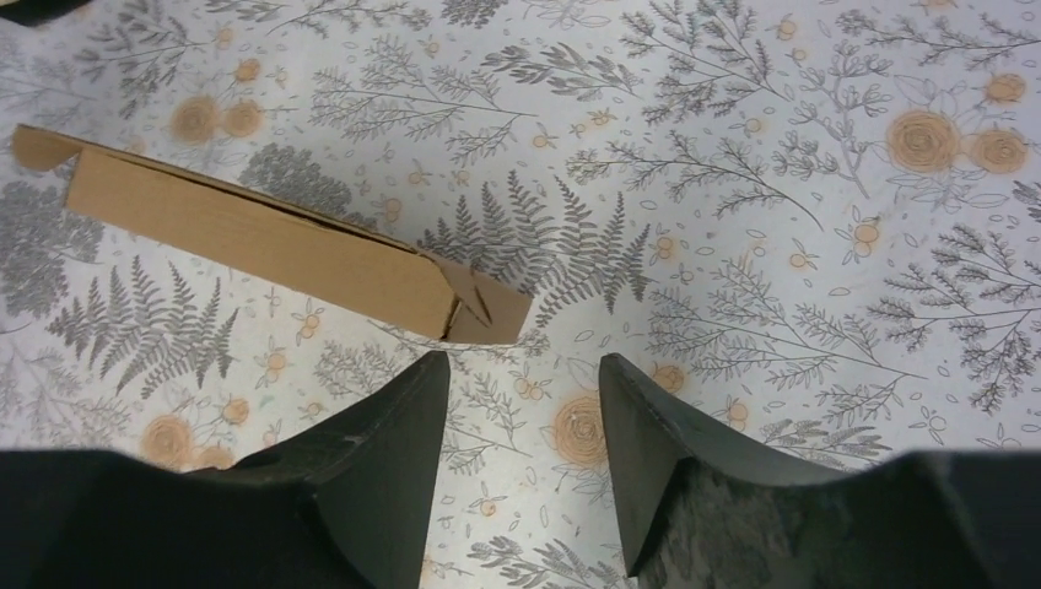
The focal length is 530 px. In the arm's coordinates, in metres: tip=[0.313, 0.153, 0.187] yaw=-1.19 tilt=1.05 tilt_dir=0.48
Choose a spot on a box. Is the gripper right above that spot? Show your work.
Box: pixel (291, 246)
Where the gripper would land: (574, 379)
Error right in the picture ≈ -0.105 m
Error up in the picture ≈ 0.053 m
Picture right, in the arm's axes = (cos(yaw), sin(yaw)) = (cos(-1.19), sin(-1.19)) = (0.372, -0.928)
Picture up, in the arm's axes = (-sin(yaw), cos(yaw)) = (0.928, 0.372)
Move = error right × picture right + error up × picture up = -0.105 × (0.372, -0.928) + 0.053 × (0.928, 0.372) = (0.010, 0.117) m
Goal = tip + move = (0.313, 0.153) + (0.010, 0.117) = (0.323, 0.270) m
Length of the move = √(0.010² + 0.117²) = 0.117 m
Lined up (within 0.02 m)? 0.117 ≥ 0.02, so no
